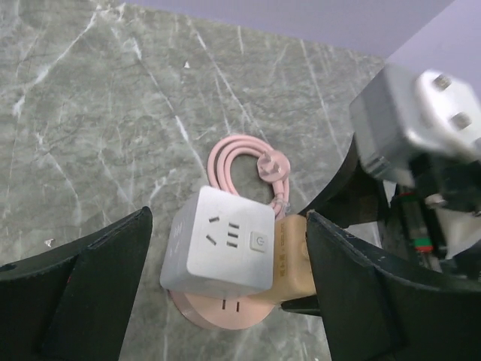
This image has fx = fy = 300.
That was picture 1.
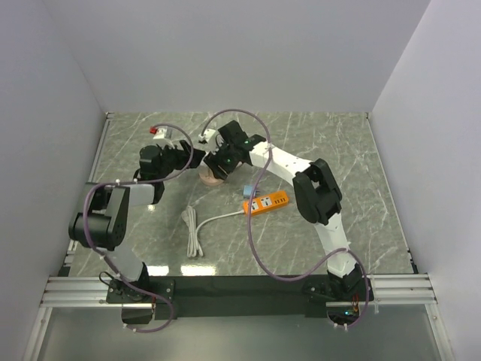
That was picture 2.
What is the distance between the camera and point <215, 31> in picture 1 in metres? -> It's roughly 0.426 metres from the lens.
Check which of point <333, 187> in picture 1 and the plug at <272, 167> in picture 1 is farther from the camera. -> The plug at <272, 167> in picture 1, it's more distant.
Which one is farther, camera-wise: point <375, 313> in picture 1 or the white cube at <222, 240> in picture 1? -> the white cube at <222, 240> in picture 1
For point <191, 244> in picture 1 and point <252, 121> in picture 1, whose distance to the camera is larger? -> Point <252, 121> in picture 1, I'd say.
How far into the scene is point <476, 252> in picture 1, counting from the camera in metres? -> The camera is 0.151 metres from point <476, 252> in picture 1.
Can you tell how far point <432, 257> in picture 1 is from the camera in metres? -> Around 0.134 metres.
